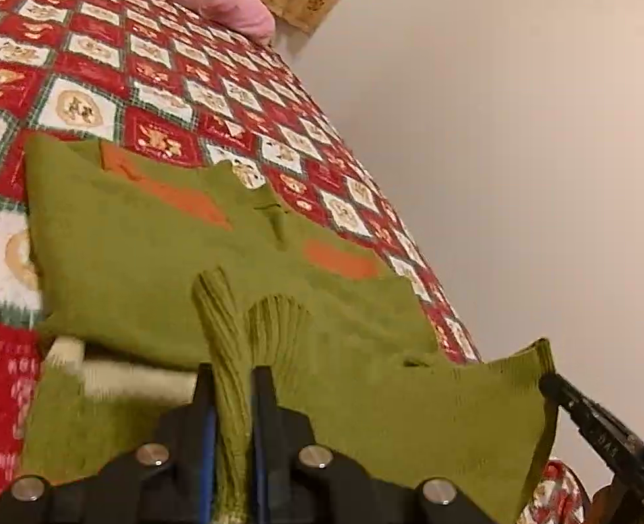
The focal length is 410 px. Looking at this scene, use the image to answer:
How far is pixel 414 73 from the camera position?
192.9cm

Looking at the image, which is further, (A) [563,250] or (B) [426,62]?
(B) [426,62]

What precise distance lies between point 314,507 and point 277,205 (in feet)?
1.19

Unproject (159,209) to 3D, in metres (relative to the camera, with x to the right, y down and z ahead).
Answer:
(-0.113, -0.038, 0.266)

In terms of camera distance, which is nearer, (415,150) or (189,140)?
(189,140)

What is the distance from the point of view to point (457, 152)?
5.619 ft

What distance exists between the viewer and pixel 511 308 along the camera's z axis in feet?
4.67

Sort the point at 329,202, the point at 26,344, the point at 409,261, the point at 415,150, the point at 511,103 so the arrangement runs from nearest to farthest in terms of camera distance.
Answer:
the point at 26,344
the point at 329,202
the point at 409,261
the point at 511,103
the point at 415,150

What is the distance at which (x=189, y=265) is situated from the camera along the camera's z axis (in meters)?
0.25

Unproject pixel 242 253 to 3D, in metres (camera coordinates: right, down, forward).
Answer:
(-0.061, -0.007, 0.308)

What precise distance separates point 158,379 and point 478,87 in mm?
1913

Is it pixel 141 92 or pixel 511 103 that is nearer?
pixel 141 92

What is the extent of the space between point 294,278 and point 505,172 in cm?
149.1

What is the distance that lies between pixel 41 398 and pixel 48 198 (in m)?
0.13

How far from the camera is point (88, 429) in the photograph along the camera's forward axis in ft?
0.45

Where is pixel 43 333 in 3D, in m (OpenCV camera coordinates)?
(-0.121, 0.032, 0.145)

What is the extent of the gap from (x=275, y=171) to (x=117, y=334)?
1.245 ft

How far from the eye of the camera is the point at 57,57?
0.34 metres

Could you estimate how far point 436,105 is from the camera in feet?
5.99

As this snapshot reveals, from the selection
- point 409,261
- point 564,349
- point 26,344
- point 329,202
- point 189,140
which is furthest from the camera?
point 564,349

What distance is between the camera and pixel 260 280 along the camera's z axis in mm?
298

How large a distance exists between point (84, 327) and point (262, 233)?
22.8cm

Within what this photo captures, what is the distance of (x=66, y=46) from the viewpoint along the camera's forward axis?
1.219ft
